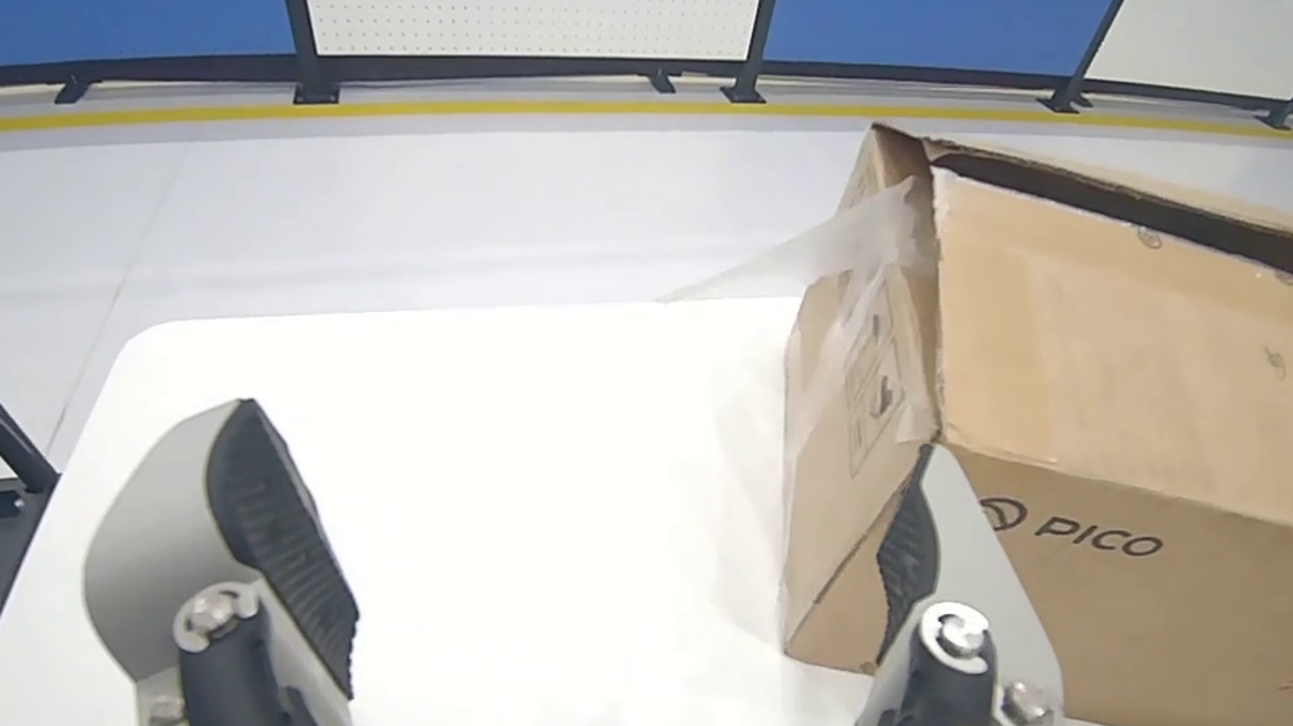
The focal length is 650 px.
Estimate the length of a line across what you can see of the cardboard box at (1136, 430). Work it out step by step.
Physical size ≈ 24.7 cm
Opposite edges: (1081, 717), (1183, 189)
Size in pixels = √((1183 − 1081)² + (717 − 189)²) = 538 px
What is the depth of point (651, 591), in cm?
33.0
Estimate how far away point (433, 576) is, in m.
0.327
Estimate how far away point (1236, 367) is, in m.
0.211
